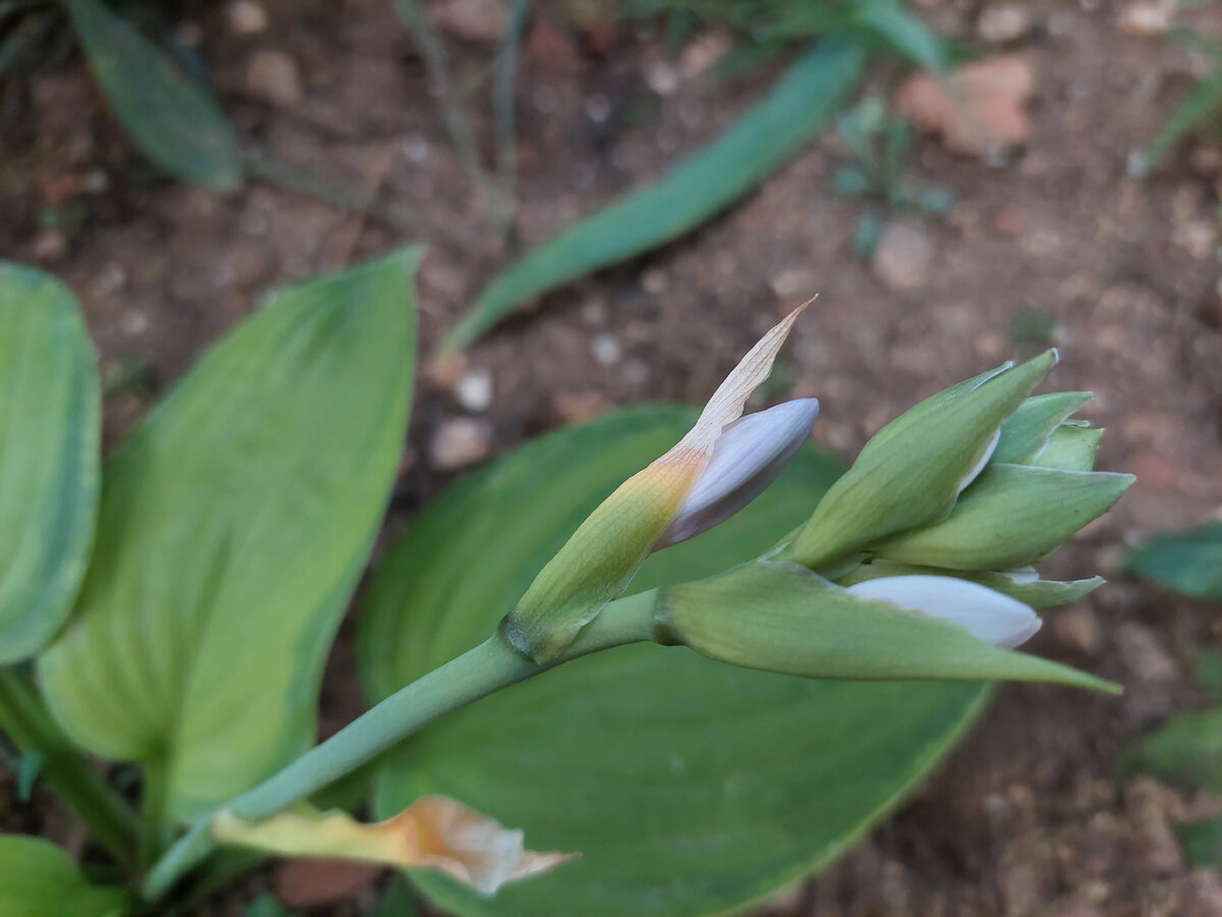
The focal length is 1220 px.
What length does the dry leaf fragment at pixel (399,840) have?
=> approx. 0.039 metres
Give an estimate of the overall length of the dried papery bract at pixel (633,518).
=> approx. 0.040 metres
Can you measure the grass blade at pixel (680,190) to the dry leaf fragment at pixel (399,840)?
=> approx. 0.186 metres
